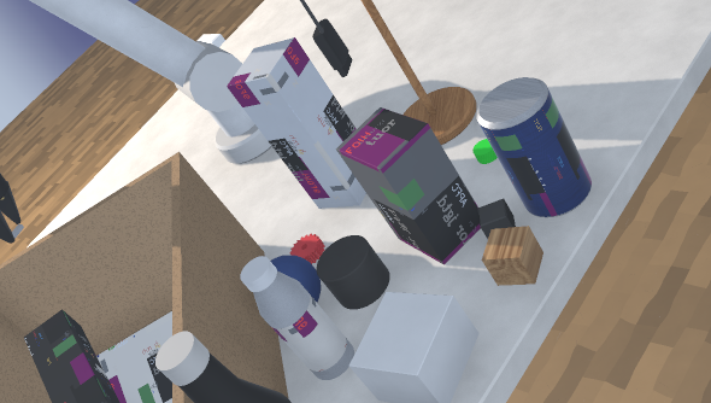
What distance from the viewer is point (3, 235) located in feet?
3.34

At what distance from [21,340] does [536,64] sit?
68.7 centimetres

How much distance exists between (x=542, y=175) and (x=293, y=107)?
0.903 feet

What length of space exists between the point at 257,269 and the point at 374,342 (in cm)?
11.8

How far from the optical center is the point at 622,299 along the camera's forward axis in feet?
5.45

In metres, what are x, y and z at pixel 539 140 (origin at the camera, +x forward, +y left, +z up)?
(0.698, -0.158, 0.052)

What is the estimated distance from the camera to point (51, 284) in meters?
0.92

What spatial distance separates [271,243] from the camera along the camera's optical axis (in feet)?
3.17

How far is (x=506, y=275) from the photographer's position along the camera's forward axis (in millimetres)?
716

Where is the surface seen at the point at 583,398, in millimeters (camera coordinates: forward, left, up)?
(1545, -434, -375)

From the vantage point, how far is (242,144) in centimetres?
112.1

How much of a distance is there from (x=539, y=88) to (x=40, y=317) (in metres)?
0.63

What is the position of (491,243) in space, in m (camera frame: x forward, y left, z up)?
(0.721, -0.121, -0.037)

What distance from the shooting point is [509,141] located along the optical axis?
70.1cm

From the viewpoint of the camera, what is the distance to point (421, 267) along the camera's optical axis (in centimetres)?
80.1

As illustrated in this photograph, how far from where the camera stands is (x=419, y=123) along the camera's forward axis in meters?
0.73
